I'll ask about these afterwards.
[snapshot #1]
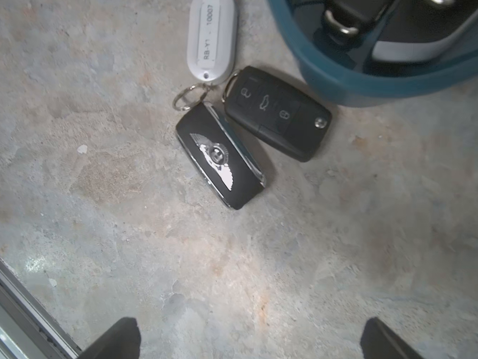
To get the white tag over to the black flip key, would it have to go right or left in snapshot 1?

Right.

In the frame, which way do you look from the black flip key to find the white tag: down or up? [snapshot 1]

Up.

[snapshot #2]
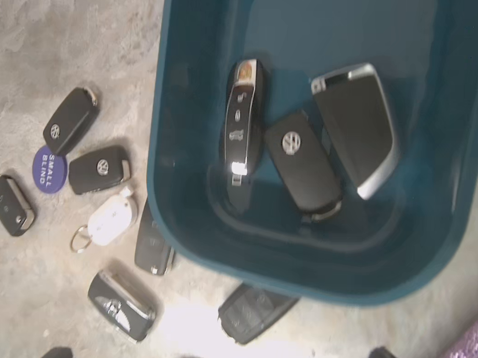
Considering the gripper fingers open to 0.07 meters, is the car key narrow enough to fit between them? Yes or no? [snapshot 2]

Yes.

